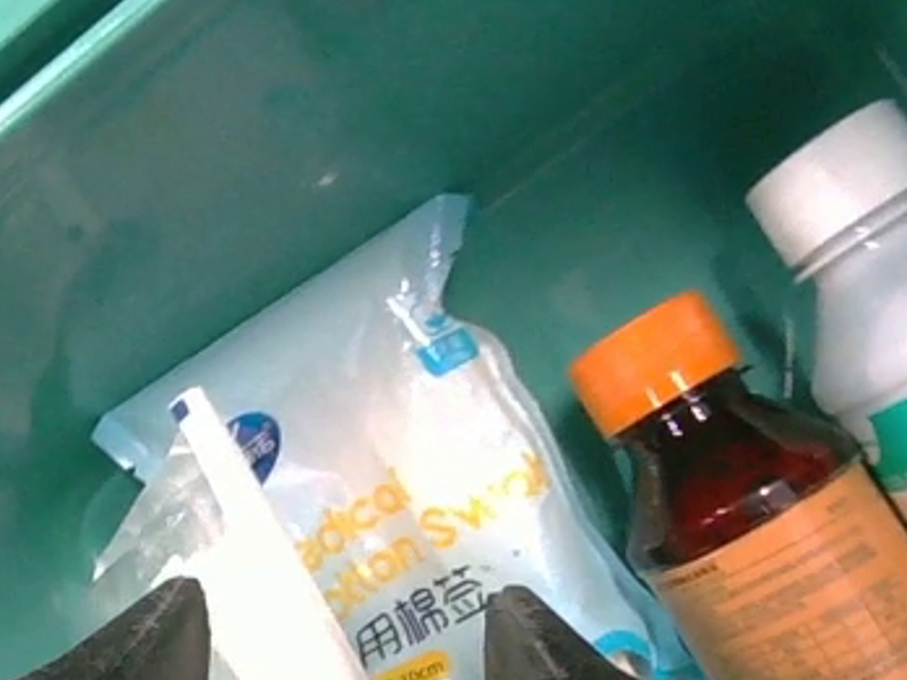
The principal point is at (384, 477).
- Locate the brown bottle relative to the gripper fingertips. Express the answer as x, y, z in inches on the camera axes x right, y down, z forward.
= 2.9, 0.3, 0.7
